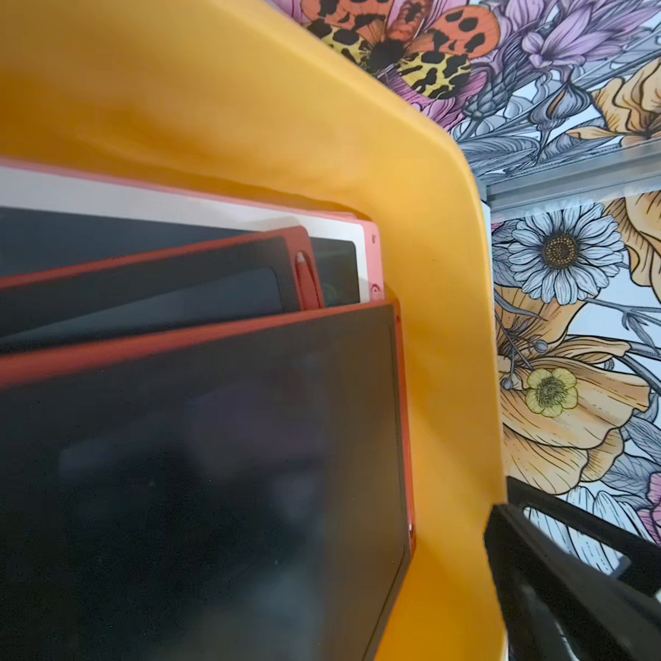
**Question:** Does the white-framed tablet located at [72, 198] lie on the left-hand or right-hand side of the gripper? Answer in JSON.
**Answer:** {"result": "left"}

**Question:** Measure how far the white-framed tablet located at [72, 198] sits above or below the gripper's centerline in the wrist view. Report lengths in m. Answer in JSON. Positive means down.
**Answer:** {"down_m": -0.070}

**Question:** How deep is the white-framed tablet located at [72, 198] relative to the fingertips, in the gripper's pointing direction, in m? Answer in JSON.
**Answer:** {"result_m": 0.040}

